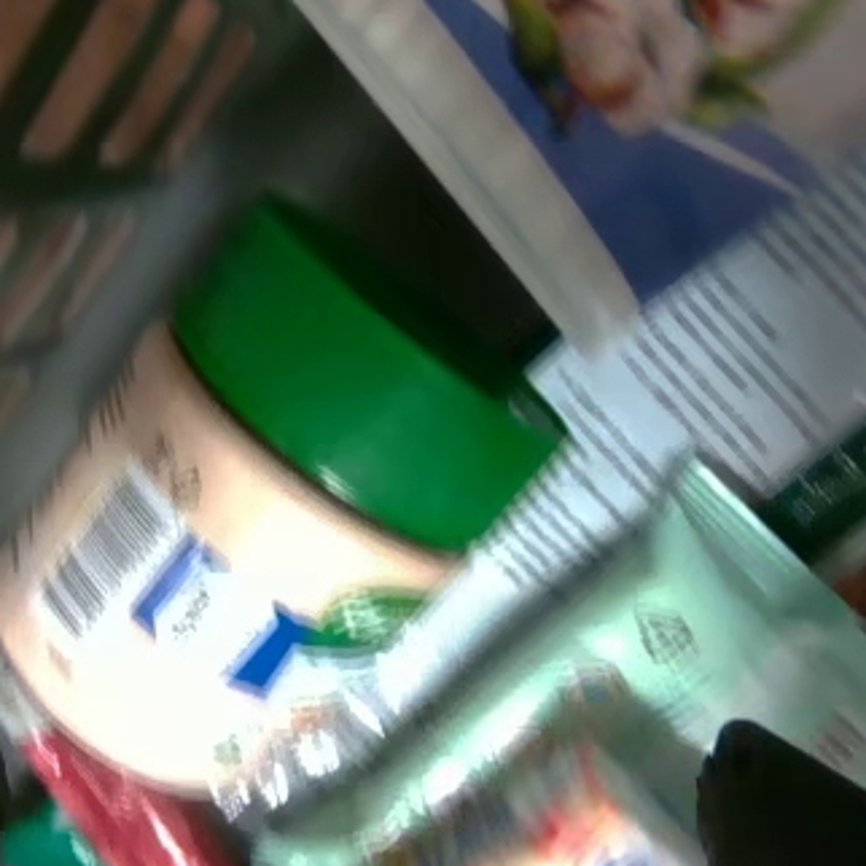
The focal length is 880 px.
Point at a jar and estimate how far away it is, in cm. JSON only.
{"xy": [310, 453], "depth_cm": 11.4}
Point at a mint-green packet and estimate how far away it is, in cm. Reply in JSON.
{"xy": [703, 638], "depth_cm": 17.0}
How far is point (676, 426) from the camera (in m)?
0.17
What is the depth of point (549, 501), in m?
0.18
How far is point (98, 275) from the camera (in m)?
0.16
